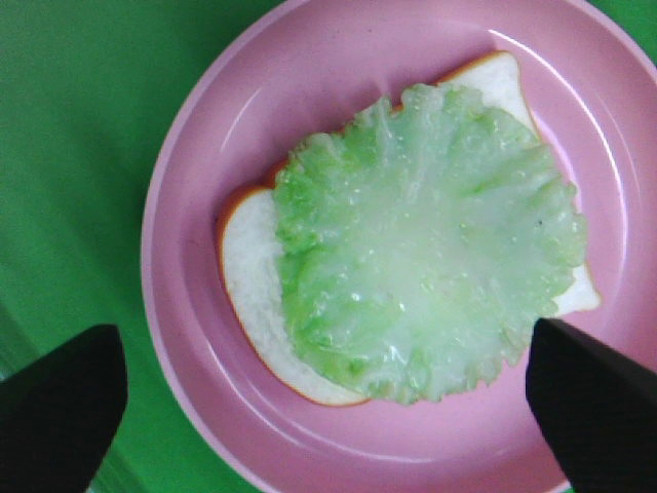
**Question:** pointing at the pink plate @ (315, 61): required horizontal and vertical move
Answer in cm. Roughly is fine. Say it as you would aloud.
**Answer:** left by zero centimetres, up by six centimetres

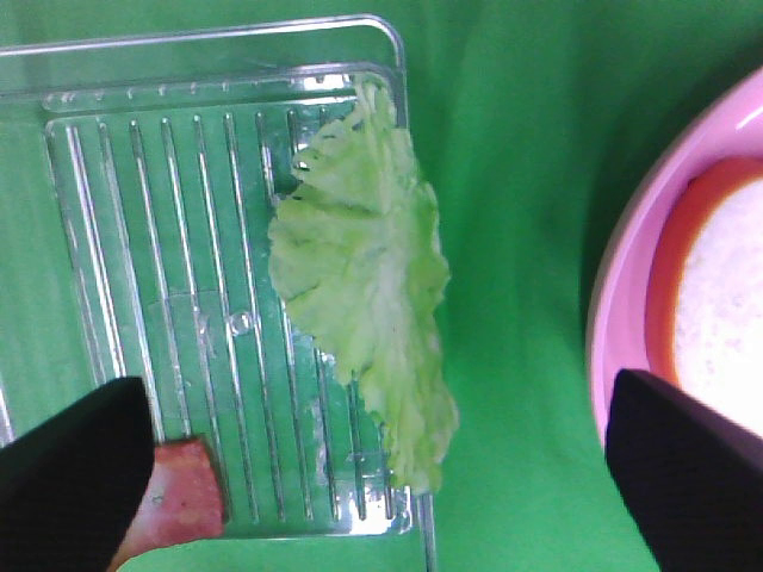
**Question:** pointing at the pink plate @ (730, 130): required horizontal and vertical move
Answer in cm. Roughly is fine. Say it as you would aloud.
**Answer:** right by eleven centimetres, up by five centimetres

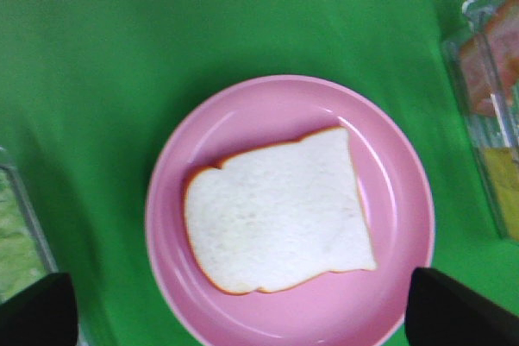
**Question:** pointing at the pink plate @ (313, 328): required horizontal and vertical move
Answer in cm. Roughly is fine. Say it as you would aloud.
**Answer:** right by six centimetres, down by fourteen centimetres

